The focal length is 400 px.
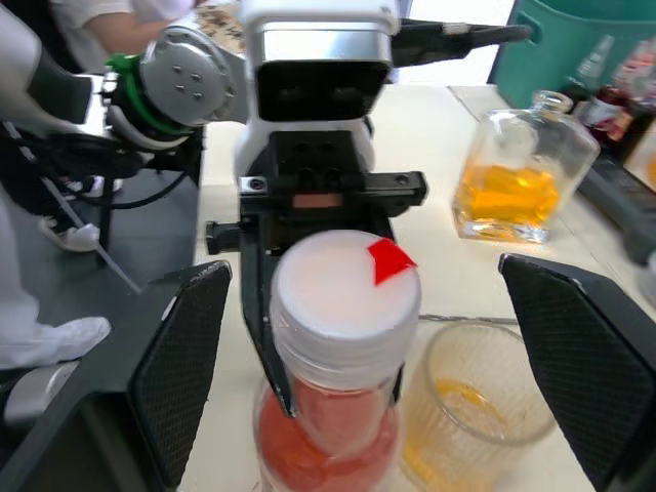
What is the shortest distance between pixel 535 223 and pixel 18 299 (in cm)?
98.1

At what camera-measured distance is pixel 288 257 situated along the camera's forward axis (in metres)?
0.10

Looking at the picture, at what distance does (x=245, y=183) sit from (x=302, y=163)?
2.3 cm

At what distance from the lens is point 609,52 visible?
1.663 feet

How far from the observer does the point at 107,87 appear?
258 mm

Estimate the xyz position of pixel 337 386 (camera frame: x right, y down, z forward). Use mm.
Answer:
(2, 34, 94)

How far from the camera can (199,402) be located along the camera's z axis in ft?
0.27

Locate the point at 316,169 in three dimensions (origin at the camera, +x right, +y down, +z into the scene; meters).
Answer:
(-0.005, -0.028, 0.154)

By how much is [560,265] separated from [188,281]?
7.7cm

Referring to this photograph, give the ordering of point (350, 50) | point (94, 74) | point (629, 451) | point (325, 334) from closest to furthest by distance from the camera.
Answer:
point (629, 451) < point (325, 334) < point (350, 50) < point (94, 74)

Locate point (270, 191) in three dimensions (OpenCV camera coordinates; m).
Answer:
(-0.021, -0.019, 0.147)

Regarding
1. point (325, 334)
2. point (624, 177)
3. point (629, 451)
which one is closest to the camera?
point (629, 451)

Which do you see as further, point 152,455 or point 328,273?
point 328,273

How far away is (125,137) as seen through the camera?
0.28 metres

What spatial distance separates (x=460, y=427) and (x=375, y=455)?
0.06 m

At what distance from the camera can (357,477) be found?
0.14 m

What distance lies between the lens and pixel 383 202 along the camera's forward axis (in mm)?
160

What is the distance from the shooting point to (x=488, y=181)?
14.95 inches

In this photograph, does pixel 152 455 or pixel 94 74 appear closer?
pixel 152 455

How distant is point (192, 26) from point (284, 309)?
0.19 m

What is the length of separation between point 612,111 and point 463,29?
0.49 metres

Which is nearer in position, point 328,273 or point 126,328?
point 126,328

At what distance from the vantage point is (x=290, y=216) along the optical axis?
0.509ft
